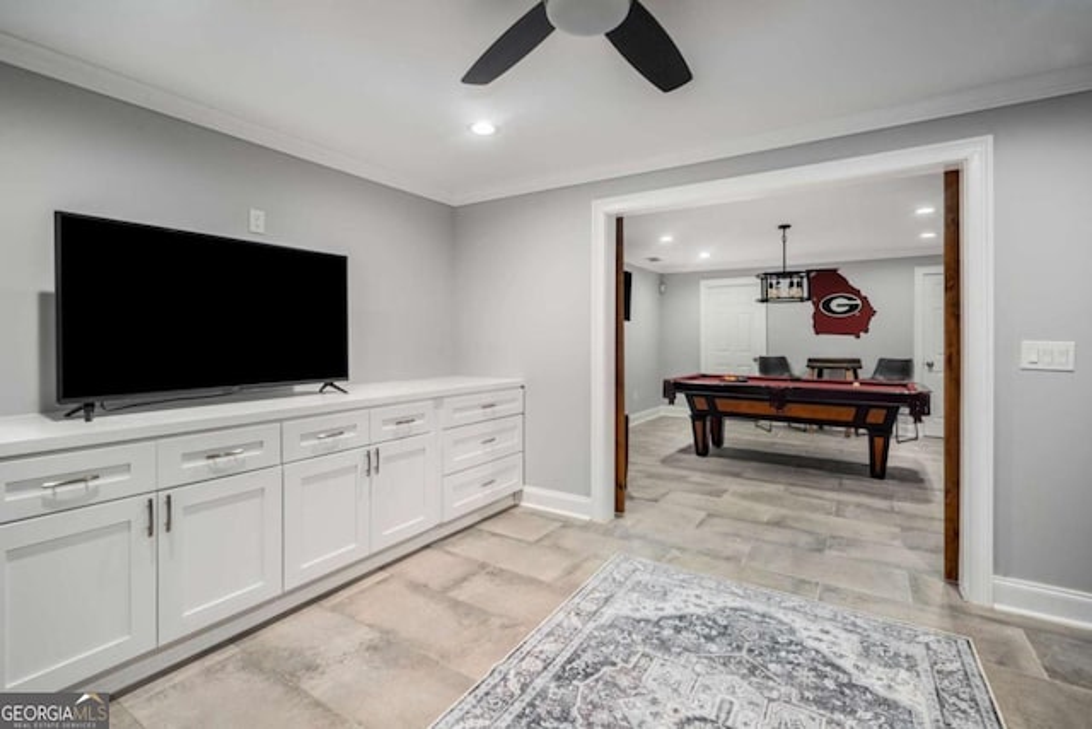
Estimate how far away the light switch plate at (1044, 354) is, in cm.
223.0
